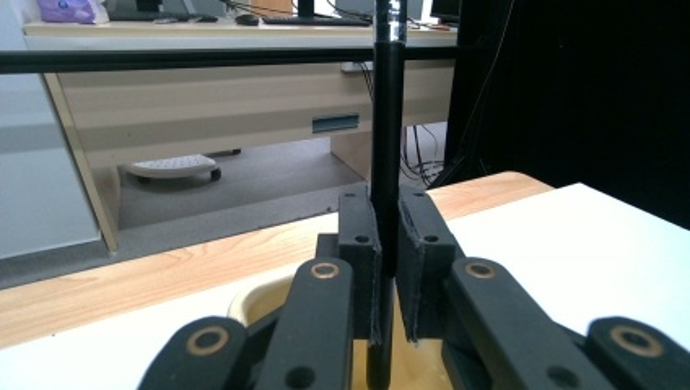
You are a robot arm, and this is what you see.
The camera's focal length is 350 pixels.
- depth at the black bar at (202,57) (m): 0.85
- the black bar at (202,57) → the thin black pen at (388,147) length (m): 0.90
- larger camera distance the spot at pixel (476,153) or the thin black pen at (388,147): spot at pixel (476,153)
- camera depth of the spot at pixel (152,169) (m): 1.64
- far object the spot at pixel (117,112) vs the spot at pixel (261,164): spot at pixel (261,164)
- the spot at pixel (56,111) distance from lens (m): 1.02
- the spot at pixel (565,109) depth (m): 1.14
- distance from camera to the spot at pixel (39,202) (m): 1.10
